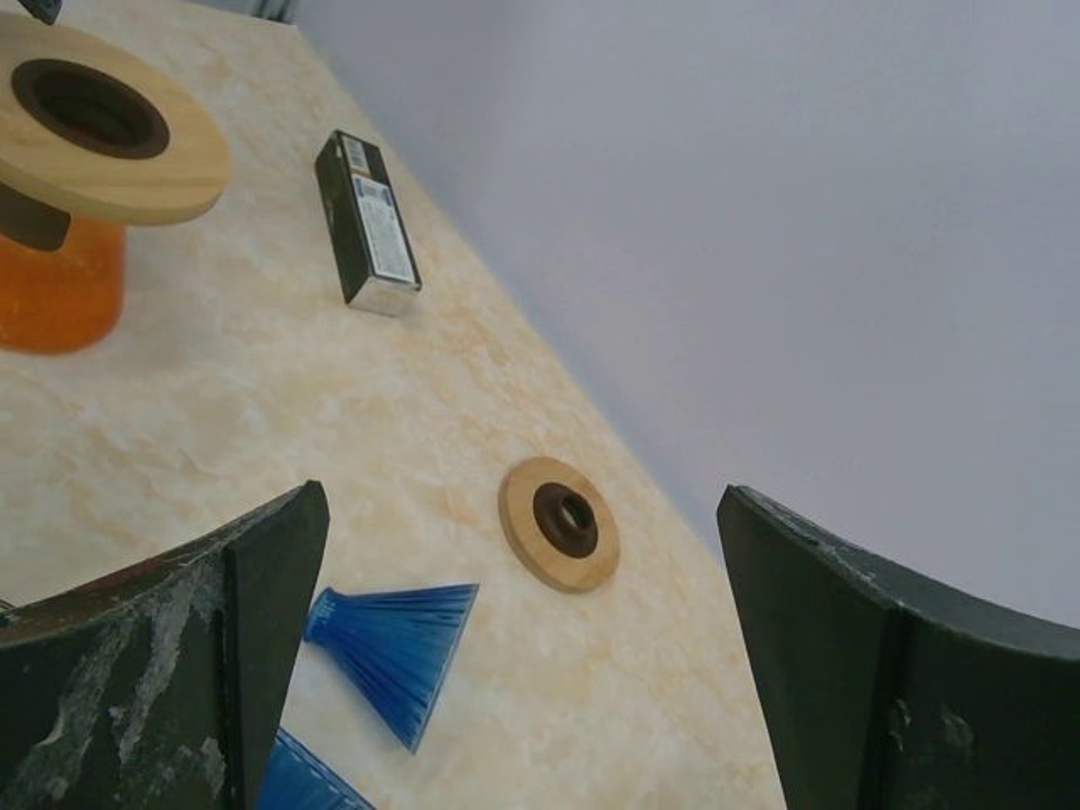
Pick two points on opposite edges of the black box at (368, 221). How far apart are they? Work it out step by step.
Real size ≈ 6.2 cm
Opposite edges: (329, 231), (398, 214)
Size in the image = √((398 − 329)² + (231 − 214)²) = 71 px
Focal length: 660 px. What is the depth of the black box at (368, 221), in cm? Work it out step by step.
Depth = focal length × real size / size in the image = 660 × 6.2 / 71 = 57.6 cm
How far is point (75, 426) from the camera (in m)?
0.36
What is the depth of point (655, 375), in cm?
67.4
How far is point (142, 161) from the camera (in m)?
0.30
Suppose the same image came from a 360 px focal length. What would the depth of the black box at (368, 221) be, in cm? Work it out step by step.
Depth = focal length × real size / size in the image = 360 × 6.2 / 71 = 31.4 cm
